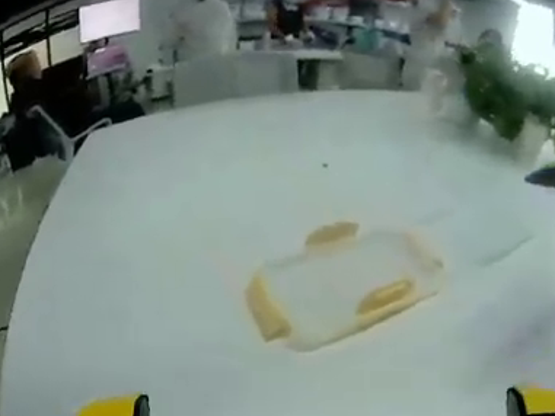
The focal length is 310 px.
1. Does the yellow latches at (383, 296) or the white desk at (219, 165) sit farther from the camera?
white desk
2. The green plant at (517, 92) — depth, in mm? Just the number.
530
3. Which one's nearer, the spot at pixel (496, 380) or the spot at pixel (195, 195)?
spot at pixel (496, 380)
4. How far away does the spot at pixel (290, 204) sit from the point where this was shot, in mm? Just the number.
420
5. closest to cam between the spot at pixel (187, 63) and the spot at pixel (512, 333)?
spot at pixel (512, 333)
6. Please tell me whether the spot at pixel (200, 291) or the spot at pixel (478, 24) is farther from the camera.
spot at pixel (478, 24)
